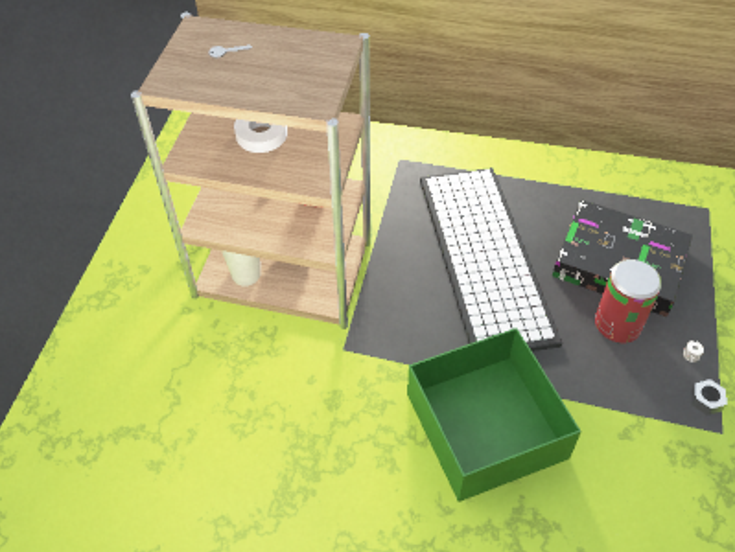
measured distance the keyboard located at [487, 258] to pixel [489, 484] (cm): 36.6
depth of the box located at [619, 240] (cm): 127.3
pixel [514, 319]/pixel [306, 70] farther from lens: pixel [514, 319]
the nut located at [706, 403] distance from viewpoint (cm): 113.7
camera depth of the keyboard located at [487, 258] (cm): 128.8
